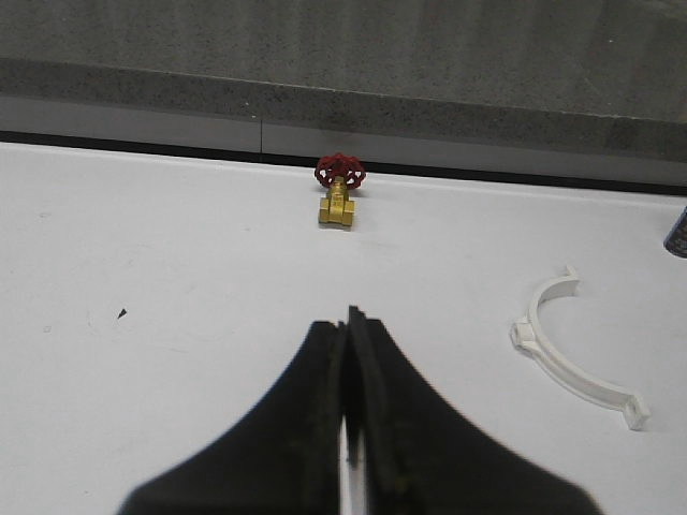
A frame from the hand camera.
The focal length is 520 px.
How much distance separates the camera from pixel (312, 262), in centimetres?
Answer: 48
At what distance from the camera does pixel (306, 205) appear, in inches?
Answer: 21
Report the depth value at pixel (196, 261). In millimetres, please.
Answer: 463
